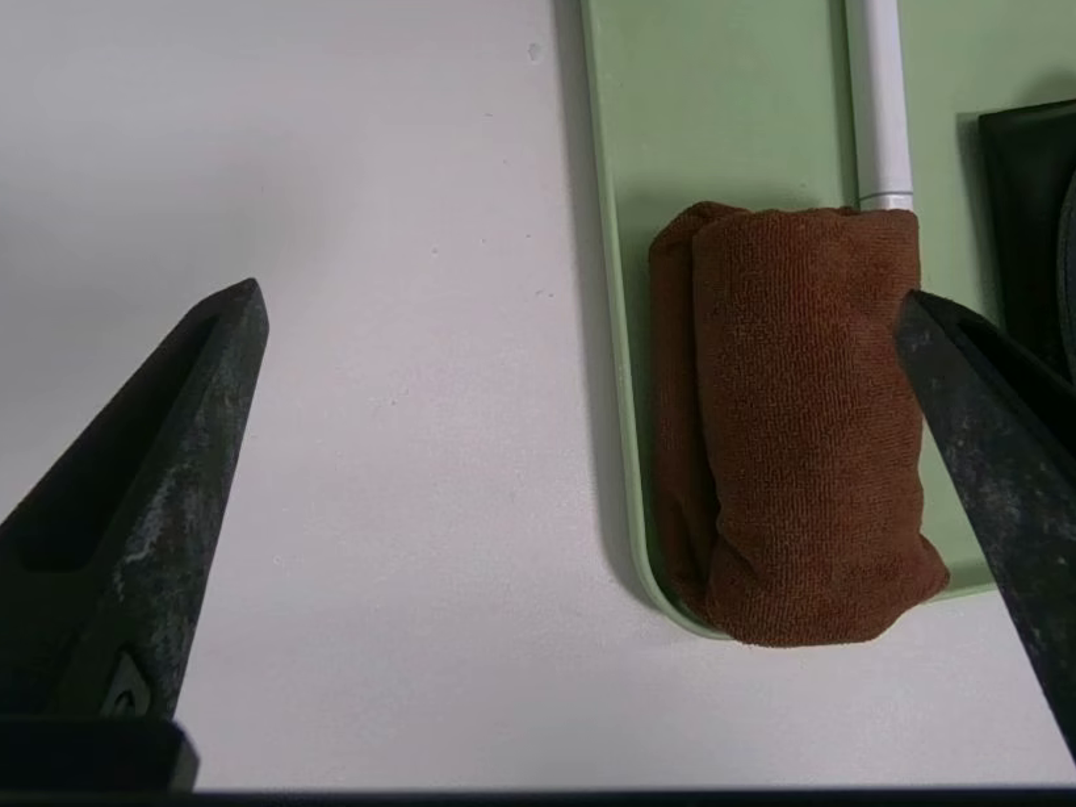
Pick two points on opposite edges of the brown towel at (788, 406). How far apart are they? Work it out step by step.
Physical size ≈ 12.4 cm
Endpoints: (771, 212), (810, 644)
Size in pixels = √((810 - 771)² + (644 - 212)²) = 434 px
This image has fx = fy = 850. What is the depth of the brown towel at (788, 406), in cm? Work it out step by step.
Depth = focal length × physical size / size in pixels = 850 × 12.4 / 434 = 24.3 cm
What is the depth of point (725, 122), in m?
0.299
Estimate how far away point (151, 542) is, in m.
0.080
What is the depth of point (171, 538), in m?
0.086
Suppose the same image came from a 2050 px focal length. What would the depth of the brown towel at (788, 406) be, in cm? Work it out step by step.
Depth = focal length × physical size / size in pixels = 2050 × 12.4 / 434 = 58.6 cm
